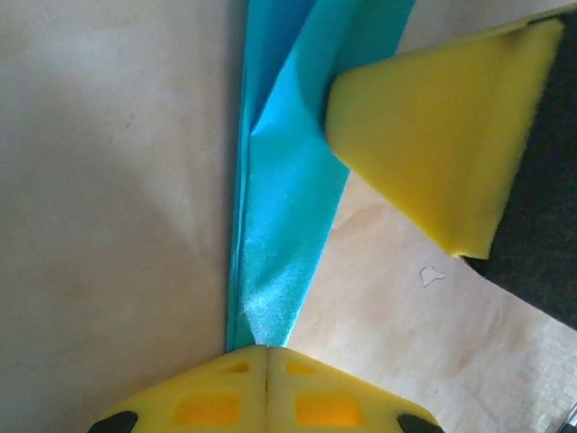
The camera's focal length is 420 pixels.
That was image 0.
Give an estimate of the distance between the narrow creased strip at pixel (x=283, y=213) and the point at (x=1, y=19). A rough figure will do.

55 mm

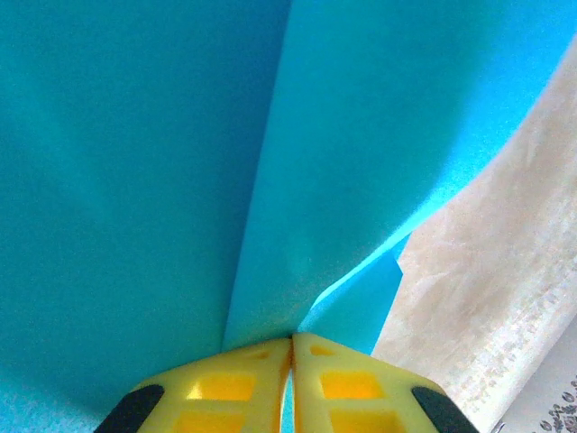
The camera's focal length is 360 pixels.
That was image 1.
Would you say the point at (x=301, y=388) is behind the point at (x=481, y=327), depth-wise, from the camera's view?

no

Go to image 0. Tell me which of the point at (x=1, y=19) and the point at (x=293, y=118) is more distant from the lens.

the point at (x=293, y=118)

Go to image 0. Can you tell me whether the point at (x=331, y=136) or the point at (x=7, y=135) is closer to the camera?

the point at (x=7, y=135)

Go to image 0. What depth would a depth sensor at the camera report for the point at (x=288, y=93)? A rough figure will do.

77 mm

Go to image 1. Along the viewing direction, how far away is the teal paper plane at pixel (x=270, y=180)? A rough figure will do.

61 mm

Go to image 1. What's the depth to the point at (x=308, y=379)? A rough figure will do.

66 mm

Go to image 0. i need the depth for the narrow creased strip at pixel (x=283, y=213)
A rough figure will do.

85 mm

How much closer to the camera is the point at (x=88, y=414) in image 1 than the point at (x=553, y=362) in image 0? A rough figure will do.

227 mm

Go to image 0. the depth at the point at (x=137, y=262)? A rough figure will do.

69 mm

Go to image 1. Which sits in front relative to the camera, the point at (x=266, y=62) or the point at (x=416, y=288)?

the point at (x=266, y=62)

